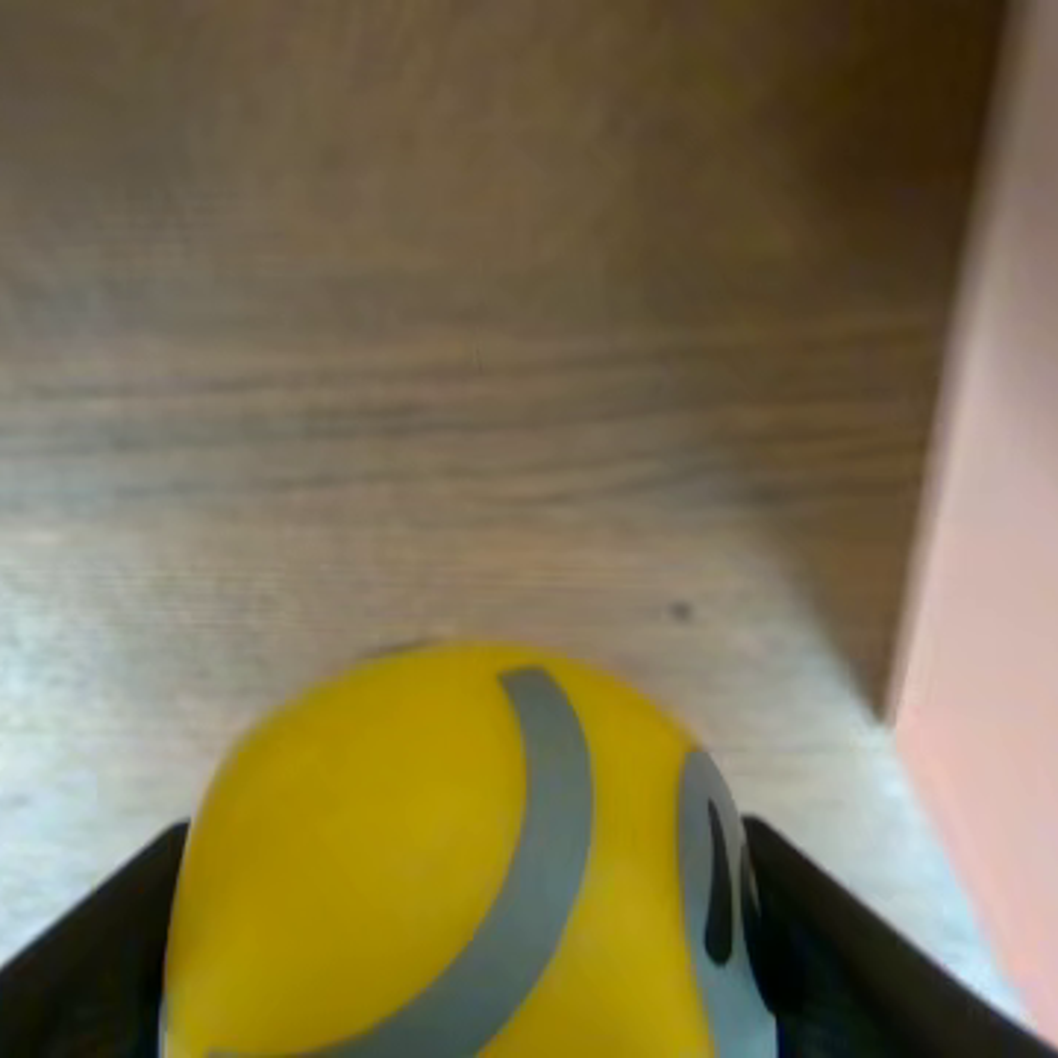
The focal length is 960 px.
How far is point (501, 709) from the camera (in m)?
0.08
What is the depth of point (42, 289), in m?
0.17
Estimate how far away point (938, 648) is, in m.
0.18
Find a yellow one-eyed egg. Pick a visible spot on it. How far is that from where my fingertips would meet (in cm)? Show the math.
Where the fingertips would meet: pixel (467, 869), depth ≈ 9.5 cm
Yellow one-eyed egg: pixel (462, 871), depth ≈ 7.0 cm
Forward = object depth − fingertip depth = 7.0 − 9.5 = -2.5 cm
Right of the fingertips ≈ 0.0 cm
Down from the fingertips ≈ -0.9 cm
Straight-line distance = √(forward² + right² + down²) = √((-2.5)² + 0.0² + (-0.9)²) = 2.7 cm
